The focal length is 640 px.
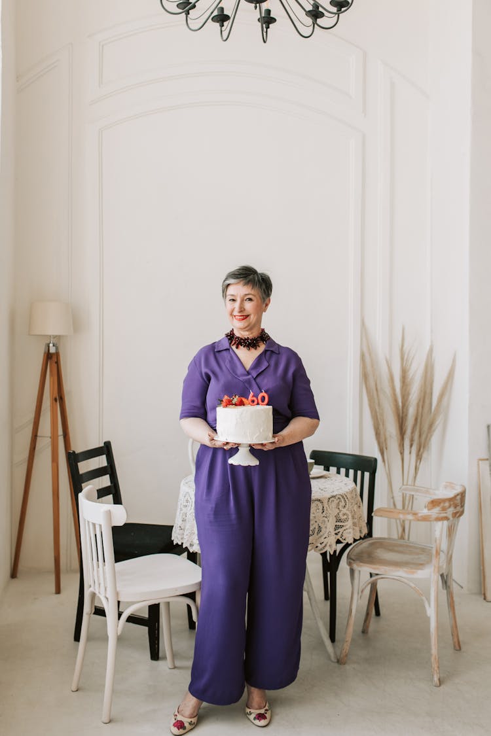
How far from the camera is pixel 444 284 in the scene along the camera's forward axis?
3.97 metres

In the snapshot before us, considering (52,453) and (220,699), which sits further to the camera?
(52,453)

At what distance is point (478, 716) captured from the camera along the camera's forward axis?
242cm

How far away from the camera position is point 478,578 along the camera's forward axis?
144 inches

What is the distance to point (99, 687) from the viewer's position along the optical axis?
8.52 ft

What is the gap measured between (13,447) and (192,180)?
1948mm

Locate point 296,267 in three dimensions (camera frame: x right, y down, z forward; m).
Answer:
(0.32, -0.63, 4.03)

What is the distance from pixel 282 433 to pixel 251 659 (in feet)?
2.80

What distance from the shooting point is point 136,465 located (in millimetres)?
3959

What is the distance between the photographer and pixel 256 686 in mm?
2381

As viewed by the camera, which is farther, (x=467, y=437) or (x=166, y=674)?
(x=467, y=437)

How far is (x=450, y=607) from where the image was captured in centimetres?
291

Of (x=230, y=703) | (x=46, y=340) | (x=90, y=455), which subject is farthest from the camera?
(x=46, y=340)

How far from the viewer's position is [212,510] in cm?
233

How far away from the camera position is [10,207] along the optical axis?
3.73 m

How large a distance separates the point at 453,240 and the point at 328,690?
2591 millimetres

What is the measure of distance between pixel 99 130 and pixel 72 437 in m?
1.88

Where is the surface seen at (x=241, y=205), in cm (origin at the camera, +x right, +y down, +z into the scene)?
(-3, -101, 399)

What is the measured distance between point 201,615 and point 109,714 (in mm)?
498

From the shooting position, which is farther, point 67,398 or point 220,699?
point 67,398

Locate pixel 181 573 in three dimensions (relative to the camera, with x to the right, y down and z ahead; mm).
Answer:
(-259, 827, 2582)

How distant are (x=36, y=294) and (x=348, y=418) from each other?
6.79 feet

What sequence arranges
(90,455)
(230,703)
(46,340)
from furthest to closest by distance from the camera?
(46,340)
(90,455)
(230,703)
